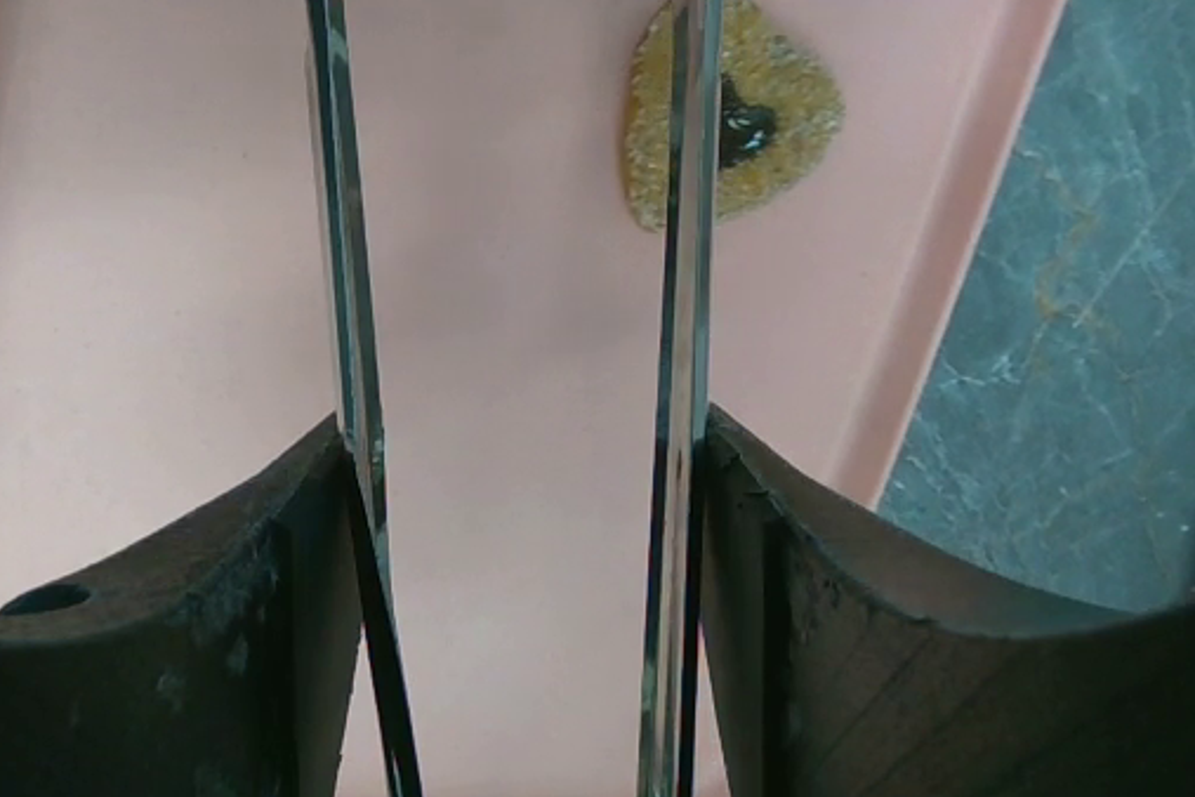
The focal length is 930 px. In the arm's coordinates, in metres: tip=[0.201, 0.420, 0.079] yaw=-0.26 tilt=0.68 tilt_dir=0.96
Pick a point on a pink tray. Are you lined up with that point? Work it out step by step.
Pink tray: at (111, 338)
Where the gripper would land if it went straight down: (455, 326)
Offset right in the picture ≈ -0.071 m
Offset up in the picture ≈ 0.003 m
Picture right, in the arm's axes = (cos(yaw), sin(yaw)) = (cos(-0.26), sin(-0.26)) = (0.966, -0.257)
Picture up, in the arm's axes = (-sin(yaw), cos(yaw)) = (0.257, 0.966)
Move = offset right · picture right + offset up · picture up = -0.071 · (0.966, -0.257) + 0.003 · (0.257, 0.966) = (-0.068, 0.021) m
Goal = tip + move = (0.201, 0.420) + (-0.068, 0.021) = (0.133, 0.441) m
Length of the move = √((-0.068)² + 0.021²) = 0.071 m
Lined up (within 0.02 m)? 0.071 ≥ 0.02, so no
